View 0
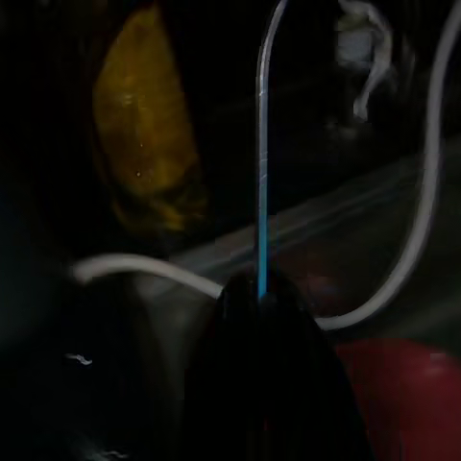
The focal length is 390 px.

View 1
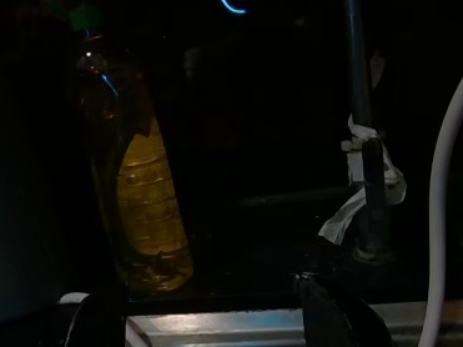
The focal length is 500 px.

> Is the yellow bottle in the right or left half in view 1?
Left.
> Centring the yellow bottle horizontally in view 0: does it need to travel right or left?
Right.
